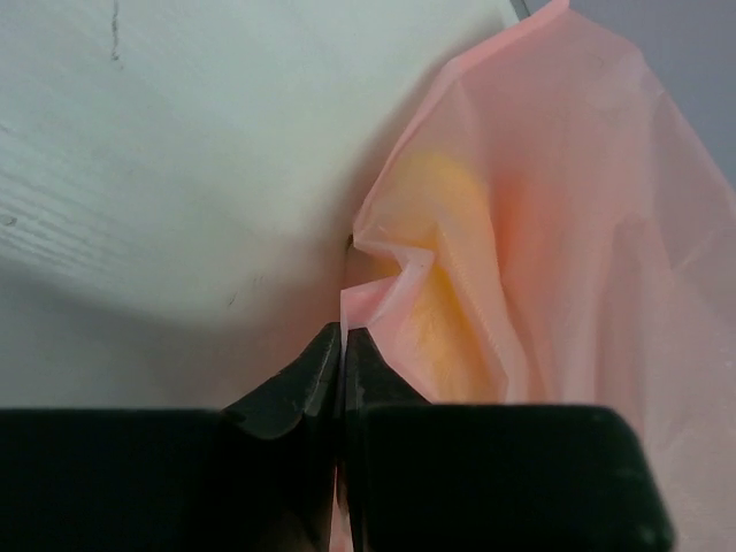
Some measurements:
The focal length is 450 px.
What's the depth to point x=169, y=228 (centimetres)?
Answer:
Roughly 14.8 cm.
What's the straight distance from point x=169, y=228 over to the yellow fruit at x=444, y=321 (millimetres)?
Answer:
Around 116 mm, point to point.
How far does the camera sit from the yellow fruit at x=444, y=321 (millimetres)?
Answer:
I'd say 196 mm.
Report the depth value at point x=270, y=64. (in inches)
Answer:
Approximately 6.7 in.
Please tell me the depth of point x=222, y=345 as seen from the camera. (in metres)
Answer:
I'd say 0.164 m.
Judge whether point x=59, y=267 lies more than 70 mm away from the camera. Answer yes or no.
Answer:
yes
